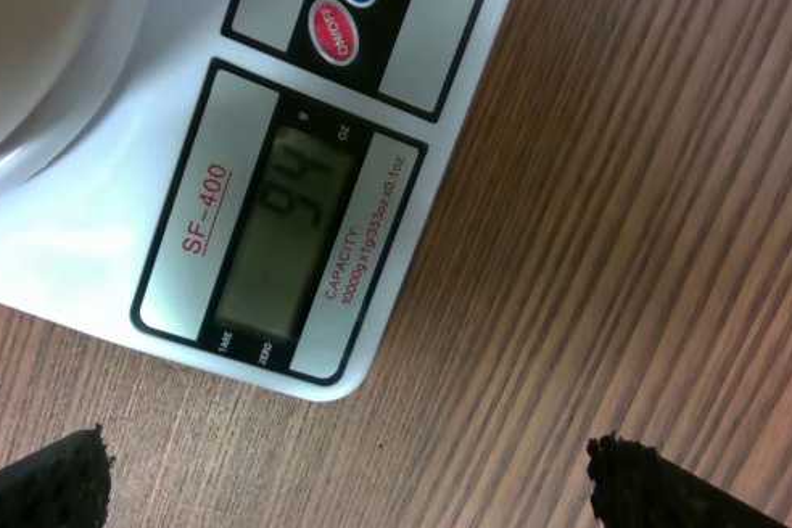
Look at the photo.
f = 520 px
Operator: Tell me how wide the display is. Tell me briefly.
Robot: A grasp on the display requires a jaw opening of about 0.021 m.
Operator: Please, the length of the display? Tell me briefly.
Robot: From one end to the other, the display is roughly 0.050 m.
